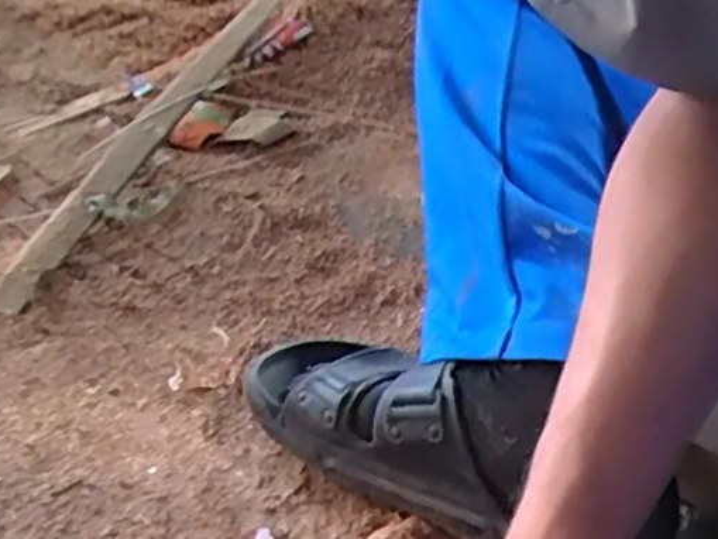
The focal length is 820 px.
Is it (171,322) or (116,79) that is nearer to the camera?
(171,322)

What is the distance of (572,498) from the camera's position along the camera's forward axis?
288mm

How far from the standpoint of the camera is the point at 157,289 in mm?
648

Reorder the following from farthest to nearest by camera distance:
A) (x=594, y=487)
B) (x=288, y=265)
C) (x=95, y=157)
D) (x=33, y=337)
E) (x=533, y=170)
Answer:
(x=95, y=157) → (x=288, y=265) → (x=33, y=337) → (x=533, y=170) → (x=594, y=487)

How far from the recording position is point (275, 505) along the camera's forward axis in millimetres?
497

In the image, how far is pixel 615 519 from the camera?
29.5 centimetres

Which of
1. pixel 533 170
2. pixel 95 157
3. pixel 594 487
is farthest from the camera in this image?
pixel 95 157

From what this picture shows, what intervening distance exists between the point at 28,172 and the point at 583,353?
23.88 inches

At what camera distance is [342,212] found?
71.9 cm

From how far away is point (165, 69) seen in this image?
2.823 feet

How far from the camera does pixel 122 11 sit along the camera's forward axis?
0.940m

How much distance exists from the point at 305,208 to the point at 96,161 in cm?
20.2

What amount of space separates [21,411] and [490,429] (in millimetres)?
323

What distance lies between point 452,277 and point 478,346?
76 mm

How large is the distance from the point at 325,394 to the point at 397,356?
0.201 feet

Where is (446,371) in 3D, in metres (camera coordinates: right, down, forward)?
(0.050, 0.058, 0.463)

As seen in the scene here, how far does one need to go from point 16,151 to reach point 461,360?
1.791 feet

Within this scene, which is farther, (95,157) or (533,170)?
(95,157)

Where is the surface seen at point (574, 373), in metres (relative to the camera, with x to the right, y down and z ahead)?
(0.087, 0.042, 0.331)

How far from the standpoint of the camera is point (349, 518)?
49.2 centimetres

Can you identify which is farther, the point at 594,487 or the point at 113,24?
the point at 113,24

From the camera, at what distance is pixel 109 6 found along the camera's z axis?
3.112 feet

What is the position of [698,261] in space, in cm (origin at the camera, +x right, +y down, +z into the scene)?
(13.6, -0.3, 32.7)
